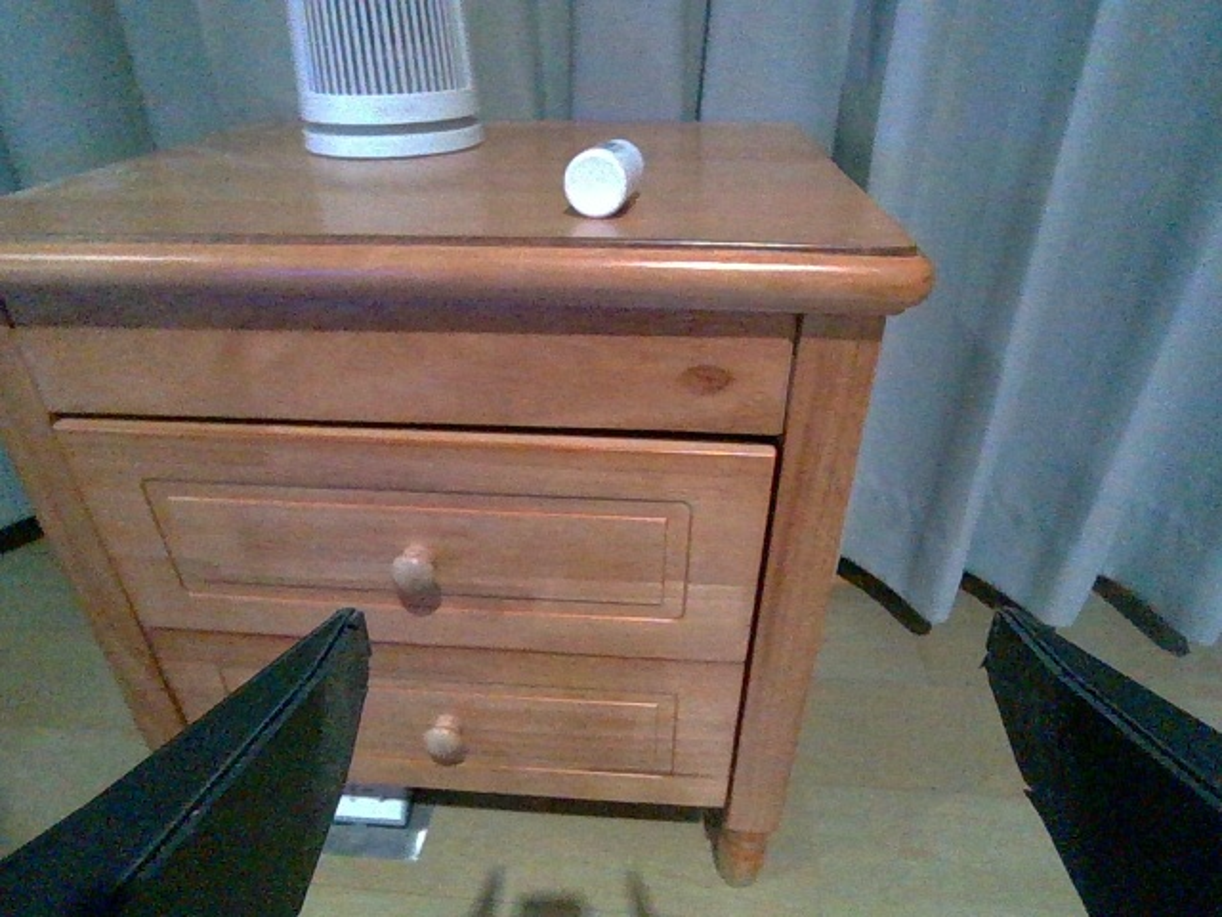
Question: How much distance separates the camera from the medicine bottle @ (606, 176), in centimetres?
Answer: 35.4

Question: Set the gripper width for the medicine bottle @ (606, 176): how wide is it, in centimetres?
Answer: 3.0

